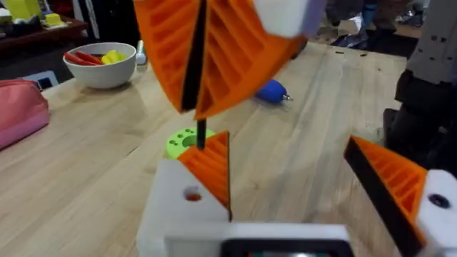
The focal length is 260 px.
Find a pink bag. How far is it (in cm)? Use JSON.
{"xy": [24, 111], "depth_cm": 44.3}
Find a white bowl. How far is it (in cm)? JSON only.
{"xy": [107, 76], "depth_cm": 55.1}
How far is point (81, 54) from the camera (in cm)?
59.6
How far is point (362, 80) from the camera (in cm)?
67.0
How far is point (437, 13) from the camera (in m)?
0.316
